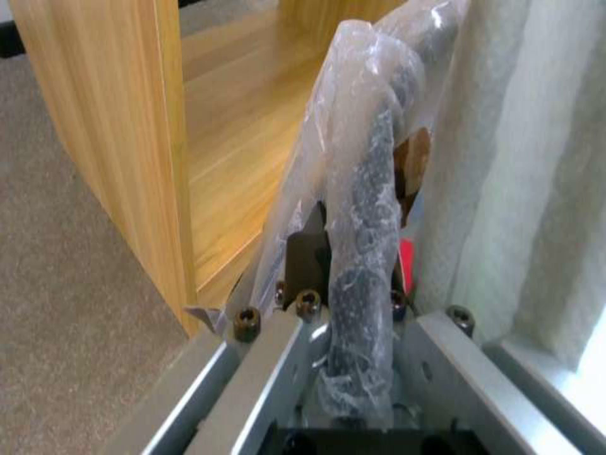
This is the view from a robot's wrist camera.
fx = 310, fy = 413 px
Tell me the distance from the viewpoint to the surface at (151, 339). Reply in plain English.
That's 46.2 cm.
Give me the difference in range between the surface at (169, 81) and the surface at (413, 373), the first being farther. Reply in plain English.
Something like 13.5 cm.
In three-dimensional space, how far apart are the surface at (47, 319) and the surface at (169, 81)? Reply in plain English.
The distance is about 39.6 cm.
If I drew a straight line from the surface at (408, 380) to the surface at (130, 345), how long would it be? Reply in plain English.
Somewhere around 46.9 cm.
